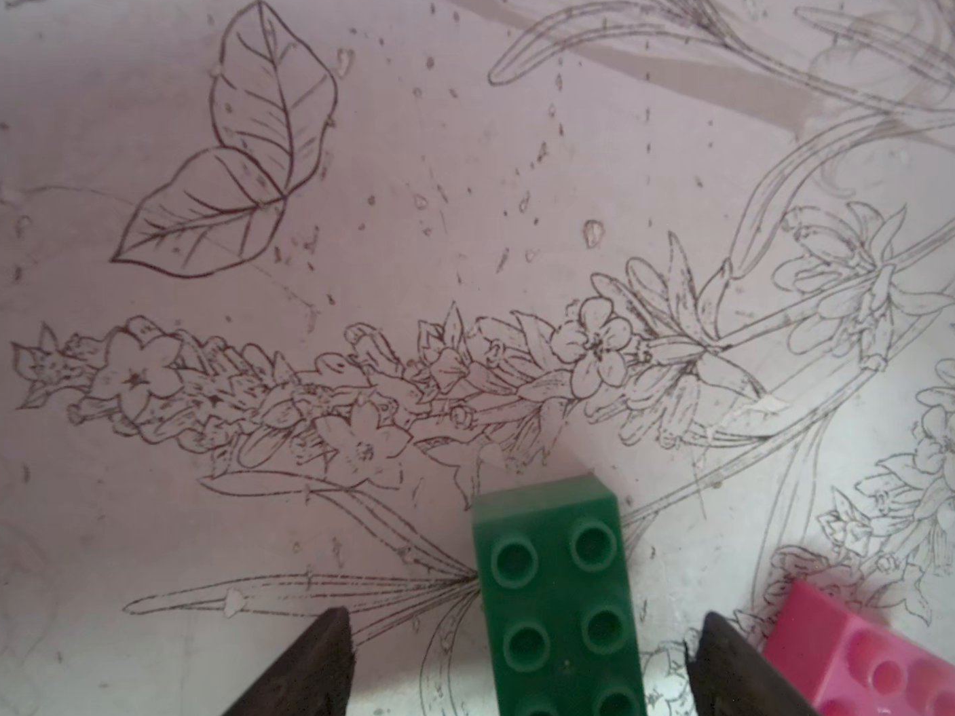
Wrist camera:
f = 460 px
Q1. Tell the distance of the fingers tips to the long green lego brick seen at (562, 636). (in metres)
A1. I'd put it at 0.007m.

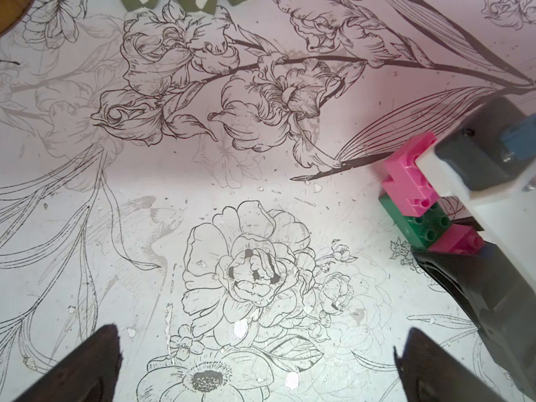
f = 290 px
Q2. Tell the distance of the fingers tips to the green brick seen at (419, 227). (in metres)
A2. I'd put it at 0.178m.

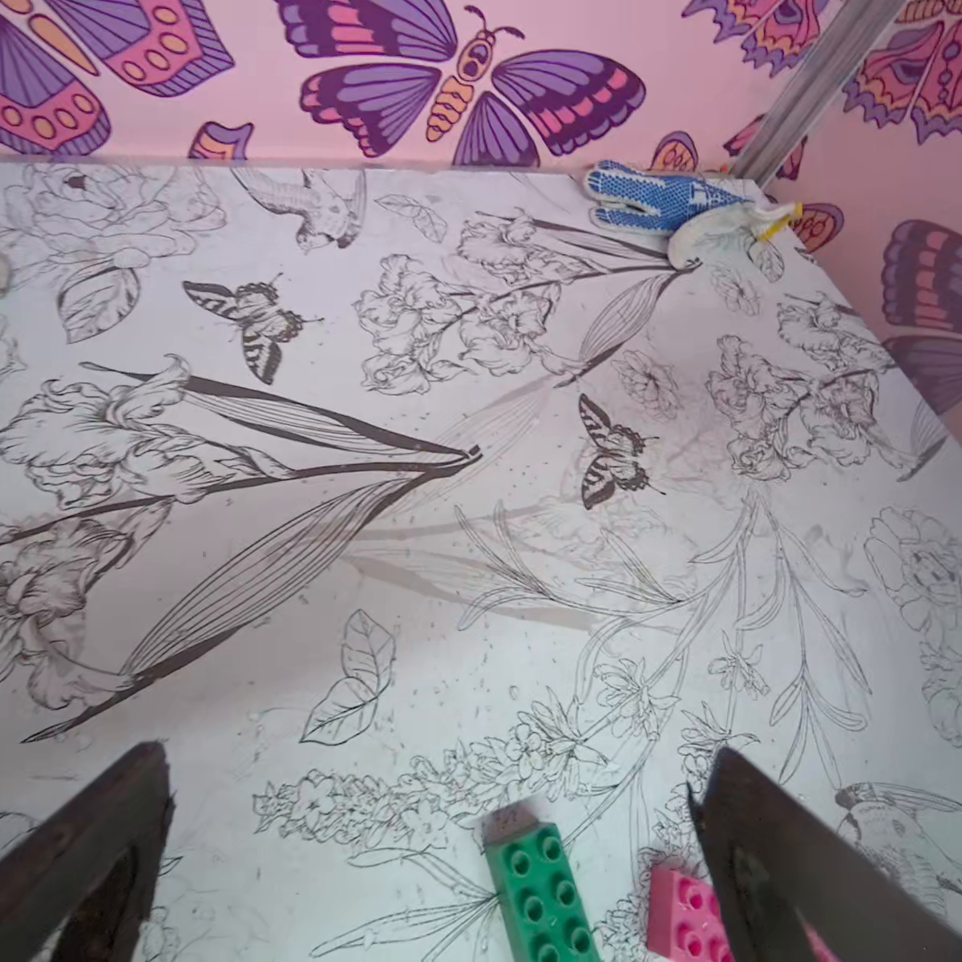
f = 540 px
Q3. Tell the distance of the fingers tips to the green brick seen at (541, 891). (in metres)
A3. I'd put it at 0.193m.

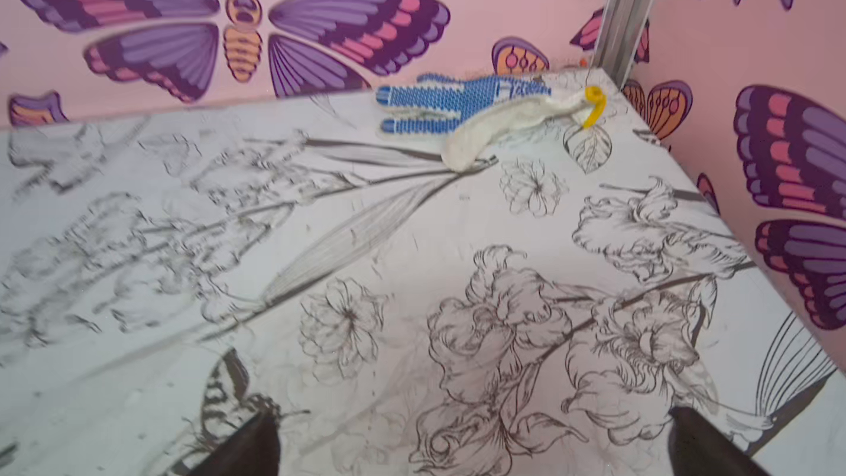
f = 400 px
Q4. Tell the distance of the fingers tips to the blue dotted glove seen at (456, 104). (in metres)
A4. I'd put it at 0.322m.

